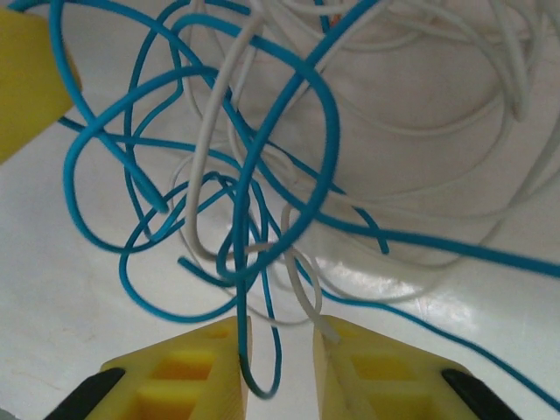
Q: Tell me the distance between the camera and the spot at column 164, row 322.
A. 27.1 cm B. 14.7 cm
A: B. 14.7 cm
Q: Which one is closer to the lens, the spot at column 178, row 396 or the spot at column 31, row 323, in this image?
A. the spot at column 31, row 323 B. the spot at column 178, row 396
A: B. the spot at column 178, row 396
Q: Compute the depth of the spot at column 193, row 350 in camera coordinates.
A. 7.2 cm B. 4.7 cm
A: A. 7.2 cm
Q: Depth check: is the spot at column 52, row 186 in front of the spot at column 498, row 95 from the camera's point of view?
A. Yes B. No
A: B. No
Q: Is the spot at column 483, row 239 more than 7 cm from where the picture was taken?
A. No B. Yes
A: B. Yes
